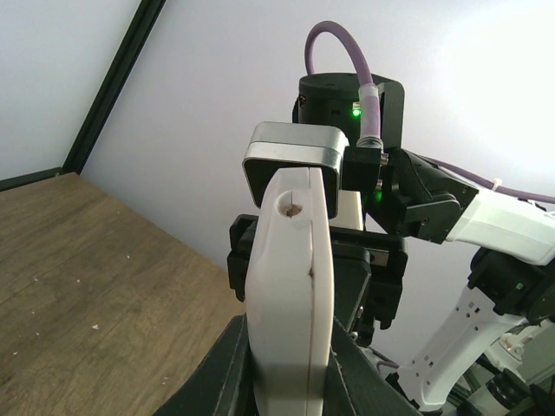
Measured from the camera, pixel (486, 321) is 42.9 centimetres away.
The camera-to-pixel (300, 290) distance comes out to 6.1 centimetres.
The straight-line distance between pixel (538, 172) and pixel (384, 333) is 50.3 centimetres.
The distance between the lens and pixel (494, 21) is 62.8 centimetres.
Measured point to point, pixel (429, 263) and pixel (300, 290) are 81.1 centimetres apart.
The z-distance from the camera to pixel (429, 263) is 78.8 centimetres.
